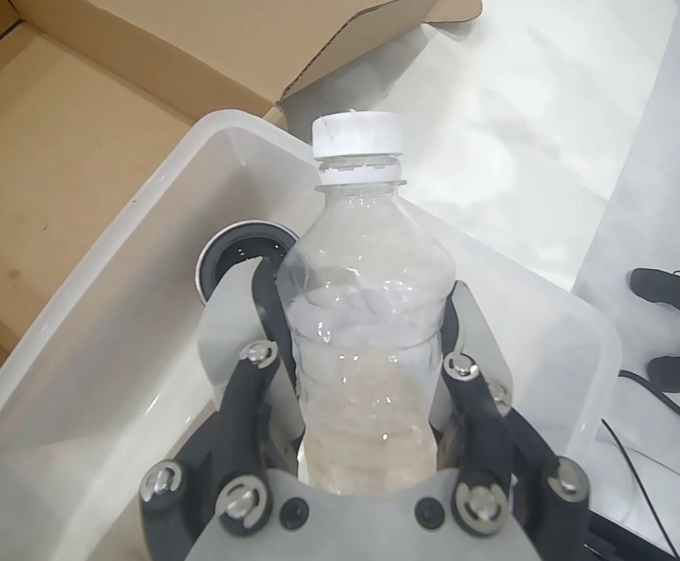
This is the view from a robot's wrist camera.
> Give me the range from the camera to the point at (561, 92).
A) 10.6 inches
B) 21.3 inches
A
> Give me the range from the camera to the point at (474, 380).
A) 7.2 inches
B) 3.4 inches
B
> Give me the range from the camera to the point at (74, 524).
A) 10.9 inches
B) 7.2 inches
B
> Give me the range from the camera to the point at (284, 138).
A) 5.6 inches
B) 2.6 inches
A
> Give me the range from the camera to the point at (113, 143).
A) 2.5 inches
B) 4.9 inches
C) 9.7 inches
D) 1.3 inches
C
